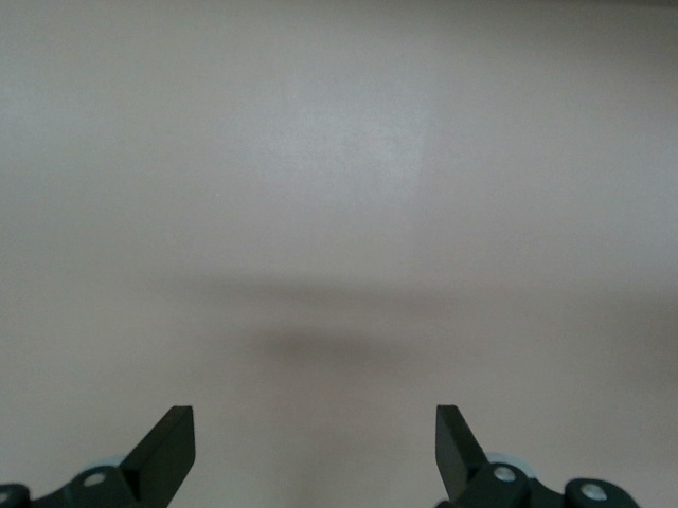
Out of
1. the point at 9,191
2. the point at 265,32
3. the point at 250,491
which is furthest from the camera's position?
the point at 250,491

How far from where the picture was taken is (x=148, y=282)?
1.794 feet

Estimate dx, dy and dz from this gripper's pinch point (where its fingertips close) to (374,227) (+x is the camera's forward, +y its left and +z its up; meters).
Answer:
(0.369, -0.052, 0.103)

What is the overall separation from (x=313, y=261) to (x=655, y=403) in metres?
0.521

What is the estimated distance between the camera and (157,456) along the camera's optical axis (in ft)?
0.398

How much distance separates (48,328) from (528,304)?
0.654 meters

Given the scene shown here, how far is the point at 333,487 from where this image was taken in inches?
23.52

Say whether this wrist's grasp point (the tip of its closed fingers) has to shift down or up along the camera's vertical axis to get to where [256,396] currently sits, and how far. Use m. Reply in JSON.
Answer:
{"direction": "down", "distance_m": 0.131}

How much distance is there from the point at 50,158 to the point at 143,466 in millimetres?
546

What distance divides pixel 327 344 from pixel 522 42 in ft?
1.486

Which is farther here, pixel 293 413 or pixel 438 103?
pixel 293 413

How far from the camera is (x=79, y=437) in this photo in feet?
1.914

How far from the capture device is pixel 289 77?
0.501 meters

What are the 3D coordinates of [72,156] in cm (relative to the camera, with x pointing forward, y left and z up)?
(51.8, 34.3, 13.1)

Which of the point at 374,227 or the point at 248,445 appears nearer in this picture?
the point at 374,227

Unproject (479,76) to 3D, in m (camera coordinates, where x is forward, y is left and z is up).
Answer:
(0.500, -0.168, 0.223)

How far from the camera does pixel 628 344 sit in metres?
0.561

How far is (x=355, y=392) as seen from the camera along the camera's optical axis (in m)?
0.572

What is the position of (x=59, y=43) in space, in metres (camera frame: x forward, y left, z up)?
(0.495, 0.343, 0.261)

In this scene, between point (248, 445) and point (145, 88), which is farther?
point (248, 445)

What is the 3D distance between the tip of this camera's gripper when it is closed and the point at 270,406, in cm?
44.6

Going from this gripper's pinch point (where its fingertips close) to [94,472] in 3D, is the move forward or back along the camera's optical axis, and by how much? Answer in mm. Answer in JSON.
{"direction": "back", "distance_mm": 59}

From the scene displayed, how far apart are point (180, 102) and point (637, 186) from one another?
1.933ft

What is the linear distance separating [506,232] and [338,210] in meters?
0.221

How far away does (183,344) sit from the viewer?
1.841ft

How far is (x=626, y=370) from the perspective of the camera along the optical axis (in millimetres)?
567

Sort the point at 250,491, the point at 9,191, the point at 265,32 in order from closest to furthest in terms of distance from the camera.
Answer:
1. the point at 265,32
2. the point at 9,191
3. the point at 250,491
